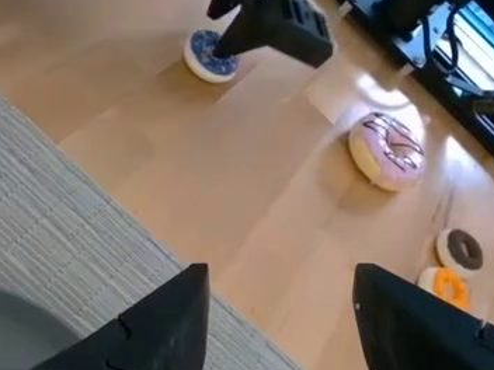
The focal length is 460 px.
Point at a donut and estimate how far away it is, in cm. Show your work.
Position in the image: (383, 145)
Edge pixels: (358, 120), (415, 183)
Apparent size = √((415 - 358)² + (183 - 120)²) = 85 px
Physical size ≈ 8.0 cm
Distance from the camera = focal length × physical size / apparent size = 460 × 8.0 / 85 = 43.3 cm
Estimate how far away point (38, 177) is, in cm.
28.6
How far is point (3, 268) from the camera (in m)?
0.253
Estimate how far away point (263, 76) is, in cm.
43.4
